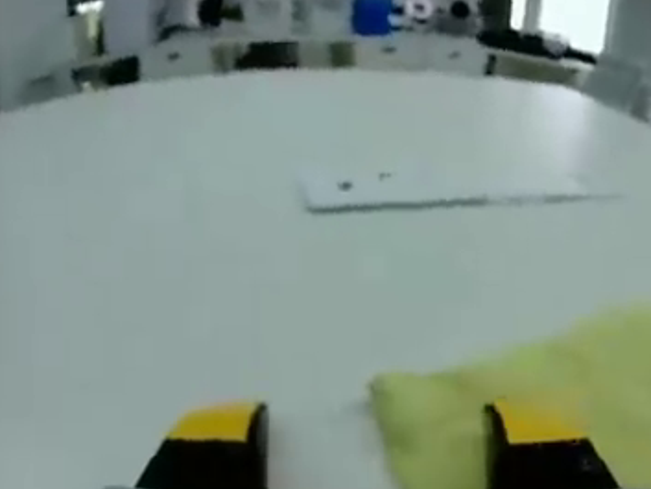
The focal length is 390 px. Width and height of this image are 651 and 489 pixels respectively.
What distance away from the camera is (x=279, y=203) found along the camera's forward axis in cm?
25.5

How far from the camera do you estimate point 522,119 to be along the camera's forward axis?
18.89 inches

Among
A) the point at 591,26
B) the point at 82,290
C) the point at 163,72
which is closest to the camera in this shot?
the point at 82,290

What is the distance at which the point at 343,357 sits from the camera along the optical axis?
0.489 feet

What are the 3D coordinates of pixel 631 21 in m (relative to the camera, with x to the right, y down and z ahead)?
(3.135, -2.398, 2.681)

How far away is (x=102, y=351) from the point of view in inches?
5.75

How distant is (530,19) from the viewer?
4.529 metres

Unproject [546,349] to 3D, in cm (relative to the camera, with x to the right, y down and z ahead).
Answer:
(9.2, 4.5, 14.3)

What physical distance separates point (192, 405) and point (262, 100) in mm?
464

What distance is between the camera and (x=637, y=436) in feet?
0.319

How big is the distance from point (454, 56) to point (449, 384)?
7.502 feet

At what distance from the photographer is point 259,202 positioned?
0.257m

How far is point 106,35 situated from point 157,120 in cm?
183.9

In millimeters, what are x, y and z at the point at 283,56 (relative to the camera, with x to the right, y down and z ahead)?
(-545, -2196, 4236)

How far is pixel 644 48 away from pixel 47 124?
4.568m

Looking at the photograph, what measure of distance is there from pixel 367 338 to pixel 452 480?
6.9 cm

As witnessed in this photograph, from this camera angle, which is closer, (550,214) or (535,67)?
(550,214)

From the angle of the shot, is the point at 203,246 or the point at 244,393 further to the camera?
the point at 203,246

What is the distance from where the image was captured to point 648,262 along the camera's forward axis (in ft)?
0.642

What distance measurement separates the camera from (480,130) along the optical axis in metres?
0.411

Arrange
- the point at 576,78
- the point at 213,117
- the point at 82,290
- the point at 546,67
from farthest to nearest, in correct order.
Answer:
the point at 546,67 > the point at 576,78 > the point at 213,117 > the point at 82,290

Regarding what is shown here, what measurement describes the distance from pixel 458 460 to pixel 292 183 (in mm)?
218

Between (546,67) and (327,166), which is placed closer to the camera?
(327,166)
